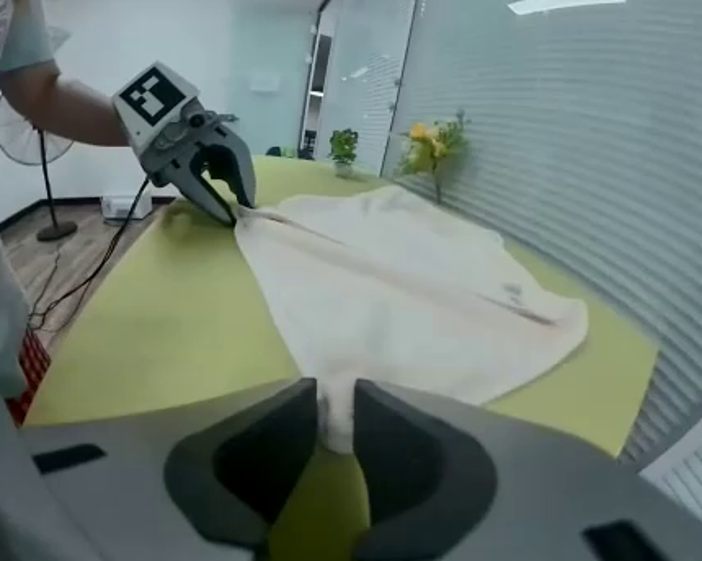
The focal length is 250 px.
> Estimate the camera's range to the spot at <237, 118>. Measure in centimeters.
200.2 centimeters
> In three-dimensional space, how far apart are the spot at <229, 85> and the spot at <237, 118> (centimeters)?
35.4 centimeters
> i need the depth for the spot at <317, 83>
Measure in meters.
2.115 meters
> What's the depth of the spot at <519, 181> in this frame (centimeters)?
43.9 centimeters
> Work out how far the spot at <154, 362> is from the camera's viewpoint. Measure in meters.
0.099 meters
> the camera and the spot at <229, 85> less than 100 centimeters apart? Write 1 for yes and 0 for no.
0
